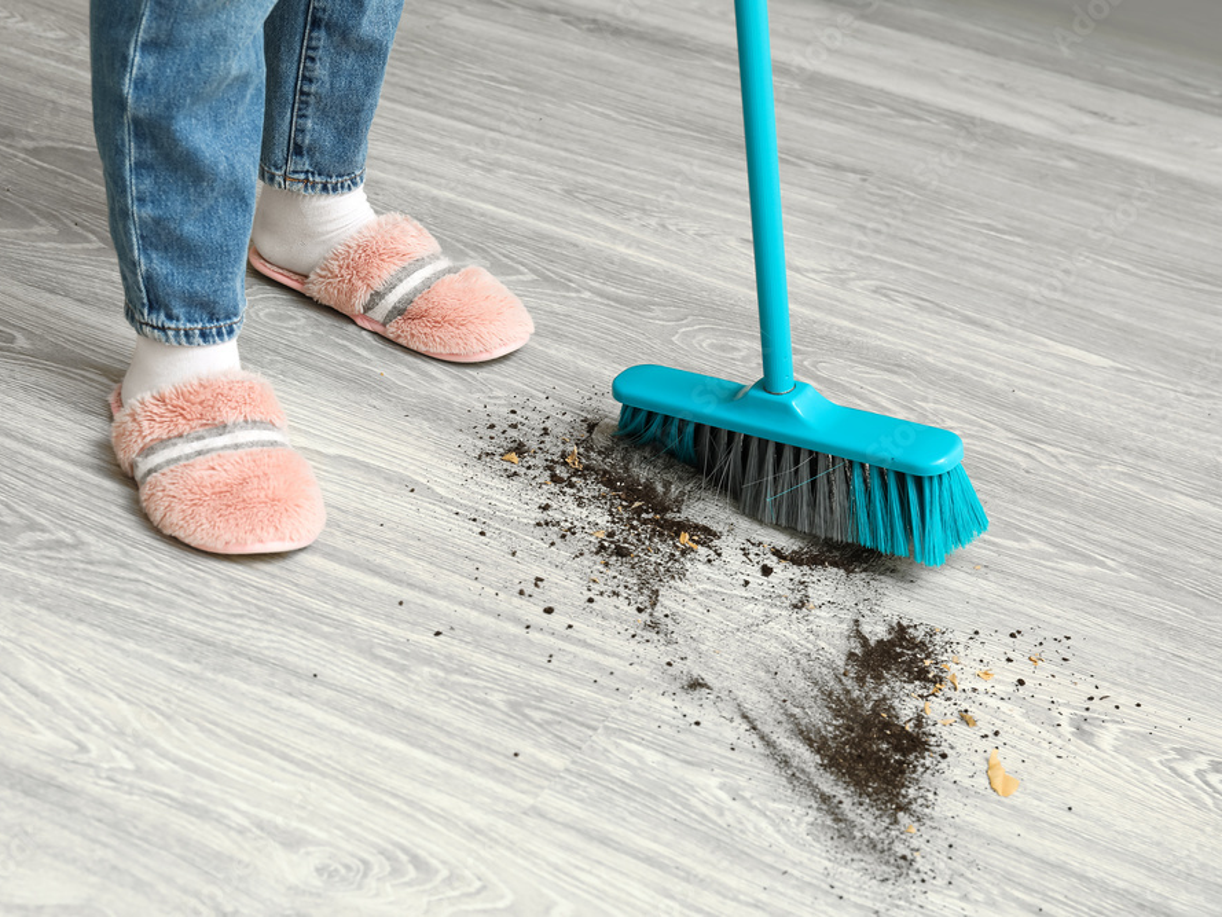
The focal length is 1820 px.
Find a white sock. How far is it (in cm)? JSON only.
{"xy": [305, 224], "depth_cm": 141.9}
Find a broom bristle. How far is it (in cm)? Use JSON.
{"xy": [822, 490], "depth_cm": 124.8}
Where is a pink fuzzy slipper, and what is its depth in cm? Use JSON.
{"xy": [411, 293], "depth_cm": 140.3}
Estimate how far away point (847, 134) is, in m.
1.826
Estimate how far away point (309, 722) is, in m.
1.112
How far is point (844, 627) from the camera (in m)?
1.210
